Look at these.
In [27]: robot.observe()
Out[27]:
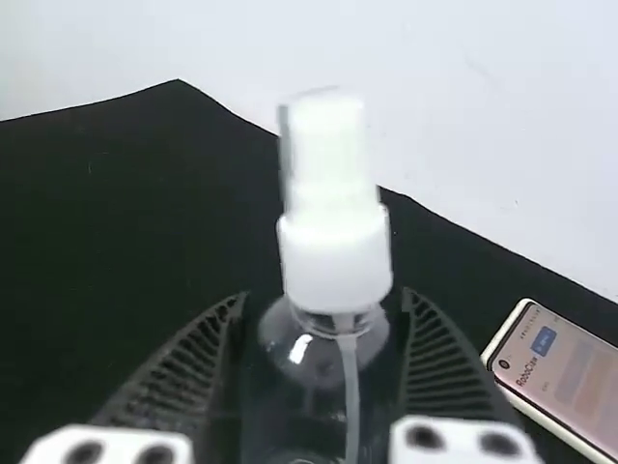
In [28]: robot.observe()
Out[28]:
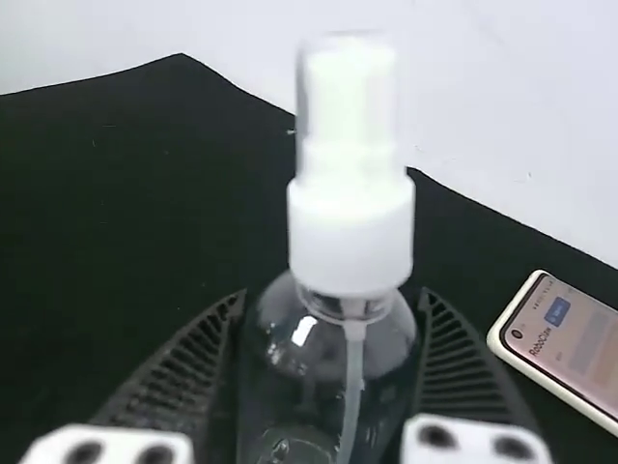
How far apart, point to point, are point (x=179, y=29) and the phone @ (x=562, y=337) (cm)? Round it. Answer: 43
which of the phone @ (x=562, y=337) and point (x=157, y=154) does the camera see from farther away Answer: point (x=157, y=154)
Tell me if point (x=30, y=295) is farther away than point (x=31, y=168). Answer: Nope
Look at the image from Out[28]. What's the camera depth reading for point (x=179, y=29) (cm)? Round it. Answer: 45
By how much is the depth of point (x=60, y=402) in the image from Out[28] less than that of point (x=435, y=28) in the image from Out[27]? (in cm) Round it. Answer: 15
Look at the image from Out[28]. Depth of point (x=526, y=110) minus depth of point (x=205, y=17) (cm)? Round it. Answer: -12
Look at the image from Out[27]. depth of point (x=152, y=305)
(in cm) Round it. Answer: 22
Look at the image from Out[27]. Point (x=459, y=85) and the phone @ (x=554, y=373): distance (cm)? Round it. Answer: 20
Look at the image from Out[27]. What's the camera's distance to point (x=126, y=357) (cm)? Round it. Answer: 20
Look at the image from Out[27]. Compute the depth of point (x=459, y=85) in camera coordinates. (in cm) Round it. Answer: 32
